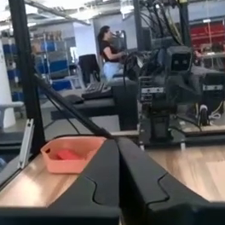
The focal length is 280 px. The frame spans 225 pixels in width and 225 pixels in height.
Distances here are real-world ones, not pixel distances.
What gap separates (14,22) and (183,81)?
48.6 cm

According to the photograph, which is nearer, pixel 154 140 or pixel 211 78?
pixel 211 78

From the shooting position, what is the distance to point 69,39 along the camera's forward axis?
16.668 ft

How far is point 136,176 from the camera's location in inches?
2.94

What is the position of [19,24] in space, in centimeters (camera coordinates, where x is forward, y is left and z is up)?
(73.9, 25.7, 24.5)

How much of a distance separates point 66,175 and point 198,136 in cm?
39.1

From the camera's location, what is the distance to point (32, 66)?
31.16 inches

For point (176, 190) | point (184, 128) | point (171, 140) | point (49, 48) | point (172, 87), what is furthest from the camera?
point (49, 48)

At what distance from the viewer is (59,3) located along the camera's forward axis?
4806 mm

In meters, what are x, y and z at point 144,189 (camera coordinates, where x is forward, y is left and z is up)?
(0.069, -0.008, -0.019)

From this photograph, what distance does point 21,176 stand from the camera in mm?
682

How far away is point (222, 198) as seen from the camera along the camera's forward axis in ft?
1.64

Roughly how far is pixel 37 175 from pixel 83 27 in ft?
15.55

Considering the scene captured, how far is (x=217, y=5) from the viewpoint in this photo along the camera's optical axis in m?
4.79

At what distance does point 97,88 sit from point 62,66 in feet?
12.29

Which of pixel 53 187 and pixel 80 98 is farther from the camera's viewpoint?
pixel 80 98

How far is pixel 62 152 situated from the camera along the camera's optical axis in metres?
0.74
